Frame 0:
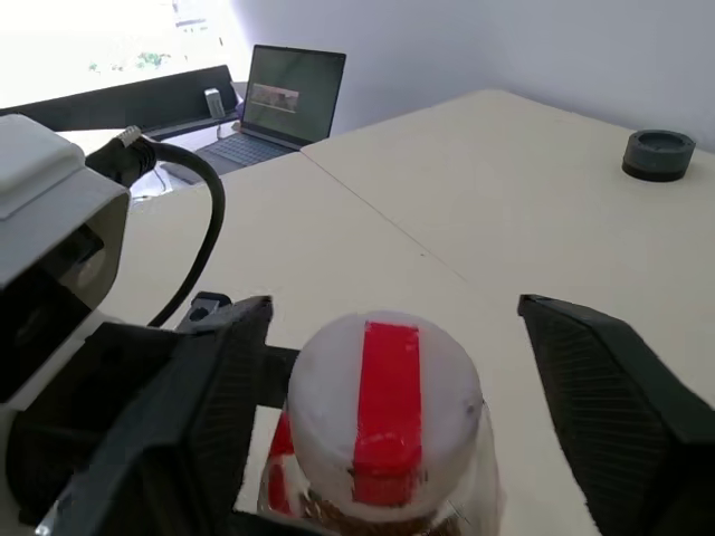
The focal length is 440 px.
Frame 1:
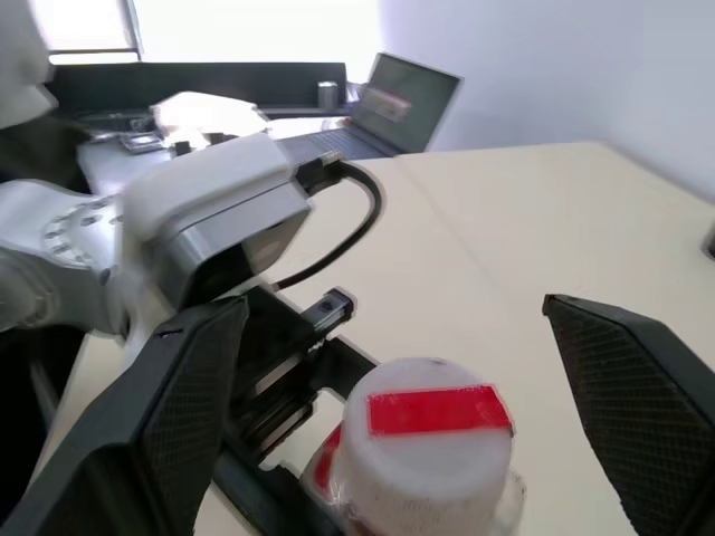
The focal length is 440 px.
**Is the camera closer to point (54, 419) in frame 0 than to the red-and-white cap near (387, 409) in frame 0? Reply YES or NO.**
NO

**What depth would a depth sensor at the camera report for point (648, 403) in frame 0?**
The estimated depth of point (648, 403) in frame 0 from the camera is 6.3 centimeters.

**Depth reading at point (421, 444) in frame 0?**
Point (421, 444) in frame 0 lies at roughly 7.6 centimeters from the camera.

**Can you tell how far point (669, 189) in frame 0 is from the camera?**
Point (669, 189) in frame 0 is at a depth of 47.4 centimeters.

